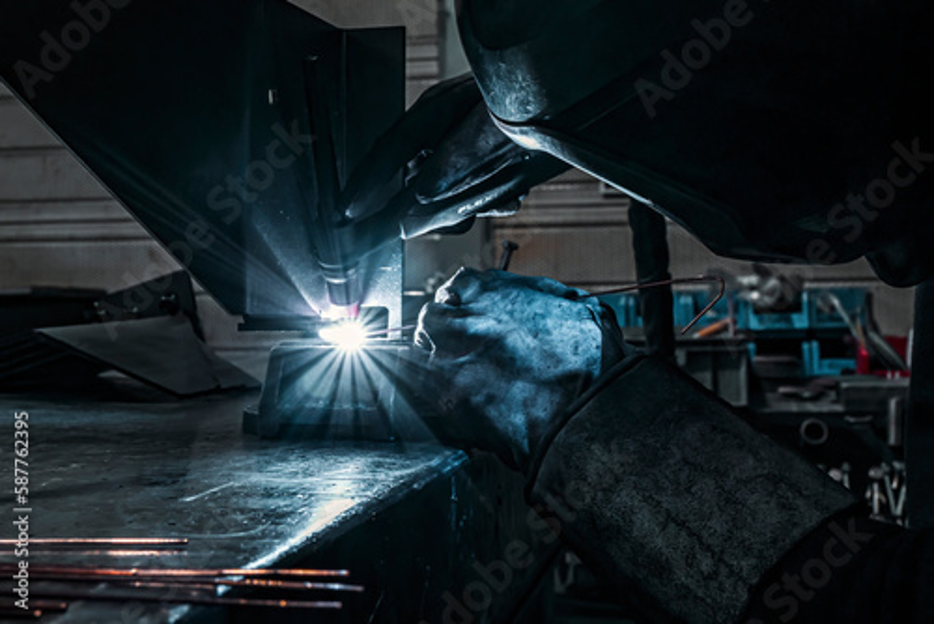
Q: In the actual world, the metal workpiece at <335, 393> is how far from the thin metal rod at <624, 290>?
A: 24.2 cm.
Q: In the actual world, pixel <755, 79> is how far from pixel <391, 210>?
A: 35.1 cm.
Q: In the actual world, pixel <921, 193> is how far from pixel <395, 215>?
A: 39.3 cm.
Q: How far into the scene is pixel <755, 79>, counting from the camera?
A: 52.8 cm.
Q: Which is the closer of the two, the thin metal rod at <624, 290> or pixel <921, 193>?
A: Pixel <921, 193>.
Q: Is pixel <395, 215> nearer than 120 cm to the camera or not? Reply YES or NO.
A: YES.
